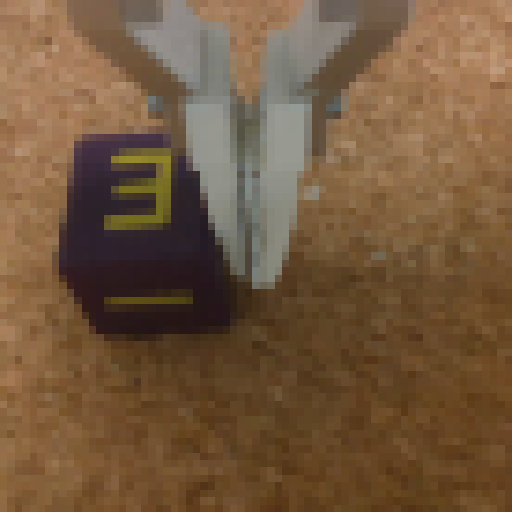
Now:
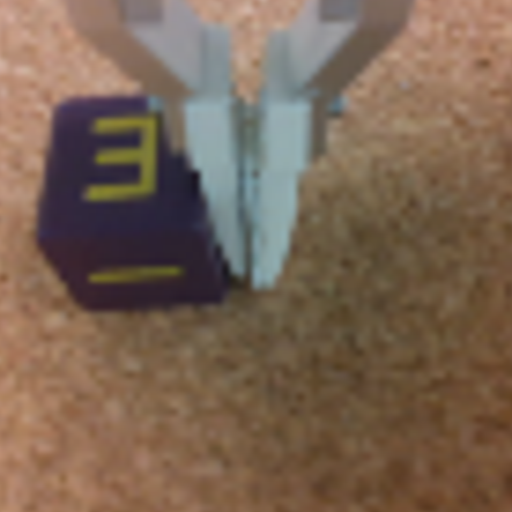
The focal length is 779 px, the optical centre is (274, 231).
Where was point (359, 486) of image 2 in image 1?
[54, 499]
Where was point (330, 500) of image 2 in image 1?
out of view
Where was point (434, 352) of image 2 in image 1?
[146, 376]
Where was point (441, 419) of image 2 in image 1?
[140, 437]
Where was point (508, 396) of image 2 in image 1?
[203, 417]
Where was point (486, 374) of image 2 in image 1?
[188, 397]
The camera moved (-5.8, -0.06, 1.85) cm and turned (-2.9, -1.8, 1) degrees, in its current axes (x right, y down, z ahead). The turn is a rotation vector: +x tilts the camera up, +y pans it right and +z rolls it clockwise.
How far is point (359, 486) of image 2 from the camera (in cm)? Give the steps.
In image 1: (54, 499)
Lens distortion: small
Corrected for the turn = (54, 499) rotated by (2.9, 1.8, -1) degrees = (88, 457)
Parallax in x = 88 - 359 = -271 px
Pixels from centre = 88 - 274 = -186 px
Depth = (focal length * move right - pixels from centre * move ahead) / parallax = (779 * (-5.8) - (-186) * 1.85) / (-271) = (-4518.2 - (-344.1)) / (-271) = -4174.1 / (-271) = 15.4 cm
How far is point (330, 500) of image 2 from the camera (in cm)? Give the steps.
In image 1: out of view, so can't triangulate
Depth: about 15.5 cm
